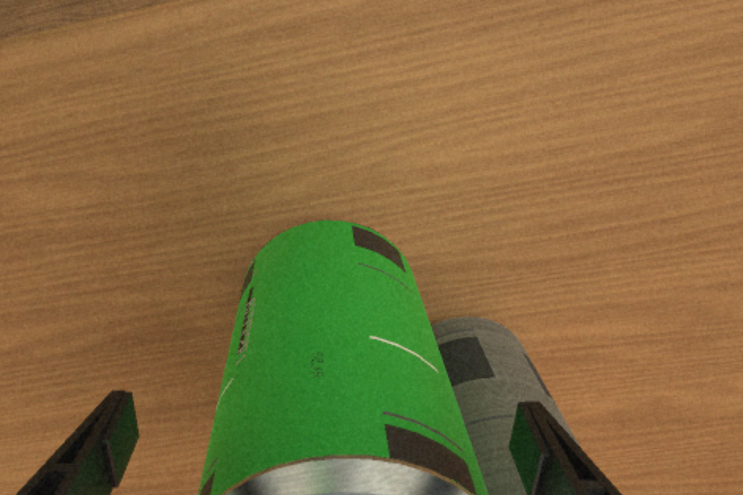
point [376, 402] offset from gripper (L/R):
right: 0.4 inches
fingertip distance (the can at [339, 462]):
0.5 inches
